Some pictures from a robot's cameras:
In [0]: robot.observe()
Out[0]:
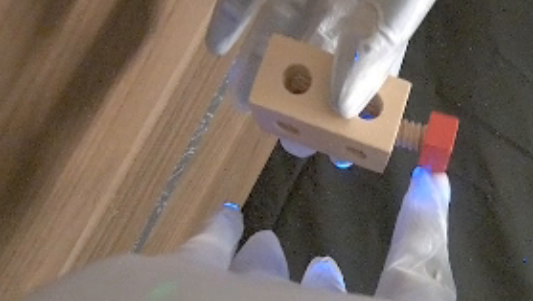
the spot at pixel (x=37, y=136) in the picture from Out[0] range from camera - 258 mm
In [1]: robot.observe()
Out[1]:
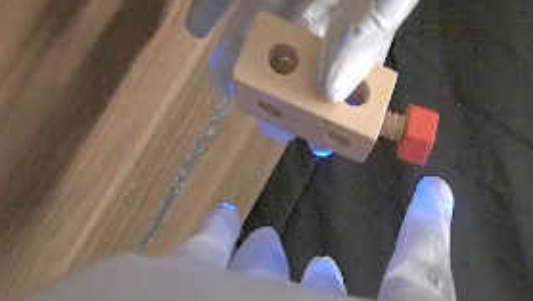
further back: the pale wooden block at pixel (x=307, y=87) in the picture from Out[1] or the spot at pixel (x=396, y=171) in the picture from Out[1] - The spot at pixel (x=396, y=171) in the picture from Out[1]
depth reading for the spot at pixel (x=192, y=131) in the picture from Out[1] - 385 mm
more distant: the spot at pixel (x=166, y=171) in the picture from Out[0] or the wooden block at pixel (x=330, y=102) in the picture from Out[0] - The spot at pixel (x=166, y=171) in the picture from Out[0]
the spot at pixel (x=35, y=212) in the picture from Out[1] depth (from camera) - 273 mm
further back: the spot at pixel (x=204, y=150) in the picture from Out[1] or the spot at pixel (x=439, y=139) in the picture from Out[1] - The spot at pixel (x=439, y=139) in the picture from Out[1]
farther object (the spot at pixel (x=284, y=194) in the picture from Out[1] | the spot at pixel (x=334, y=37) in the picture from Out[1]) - The spot at pixel (x=284, y=194) in the picture from Out[1]
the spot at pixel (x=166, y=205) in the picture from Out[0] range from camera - 433 mm
